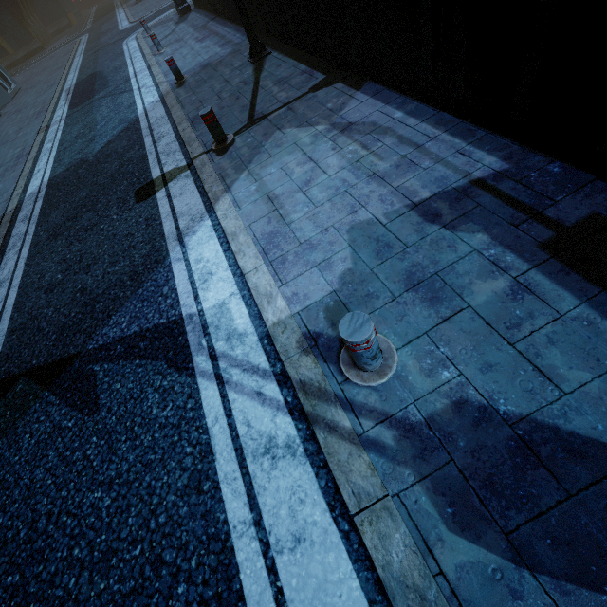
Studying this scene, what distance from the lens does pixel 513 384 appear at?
2074mm

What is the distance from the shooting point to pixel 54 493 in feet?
9.11

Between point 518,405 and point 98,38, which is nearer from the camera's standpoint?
point 518,405

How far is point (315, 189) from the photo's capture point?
3967mm

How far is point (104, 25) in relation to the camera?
82.2 ft

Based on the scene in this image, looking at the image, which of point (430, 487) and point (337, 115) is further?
point (337, 115)

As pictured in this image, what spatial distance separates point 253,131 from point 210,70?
4.72 meters

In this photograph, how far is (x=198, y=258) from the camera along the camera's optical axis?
3977 millimetres

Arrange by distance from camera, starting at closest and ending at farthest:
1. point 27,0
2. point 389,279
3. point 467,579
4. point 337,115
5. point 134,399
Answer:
point 467,579 < point 389,279 < point 134,399 < point 337,115 < point 27,0

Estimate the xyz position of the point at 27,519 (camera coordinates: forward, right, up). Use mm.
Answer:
(2727, -2484, -1938)

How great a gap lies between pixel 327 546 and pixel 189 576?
3.29ft

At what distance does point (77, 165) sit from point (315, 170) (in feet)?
23.1

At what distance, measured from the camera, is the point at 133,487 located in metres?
2.57

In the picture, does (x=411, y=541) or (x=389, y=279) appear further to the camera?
(x=389, y=279)

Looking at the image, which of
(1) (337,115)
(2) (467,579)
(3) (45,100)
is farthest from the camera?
(3) (45,100)

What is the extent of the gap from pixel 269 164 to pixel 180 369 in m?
3.31

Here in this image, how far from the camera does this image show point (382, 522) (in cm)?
189

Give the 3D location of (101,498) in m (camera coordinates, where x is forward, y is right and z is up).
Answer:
(2.61, -1.74, -1.67)

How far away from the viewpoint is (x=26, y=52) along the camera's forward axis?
30812 millimetres

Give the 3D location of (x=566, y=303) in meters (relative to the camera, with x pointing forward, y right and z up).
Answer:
(2.24, 1.94, 0.00)

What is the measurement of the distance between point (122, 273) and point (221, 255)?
162 cm

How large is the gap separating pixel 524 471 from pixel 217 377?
7.92 ft

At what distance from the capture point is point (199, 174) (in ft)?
17.1
